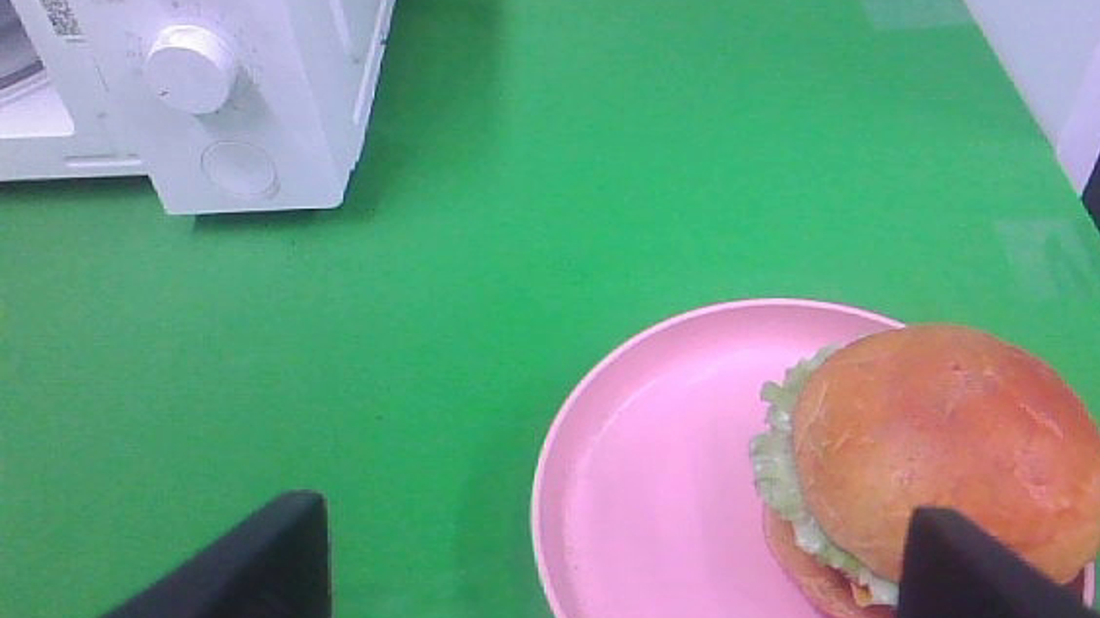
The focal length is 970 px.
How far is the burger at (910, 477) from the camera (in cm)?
34.2
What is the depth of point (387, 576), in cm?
39.0
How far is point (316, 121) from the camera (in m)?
0.475
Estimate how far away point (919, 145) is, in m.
0.567
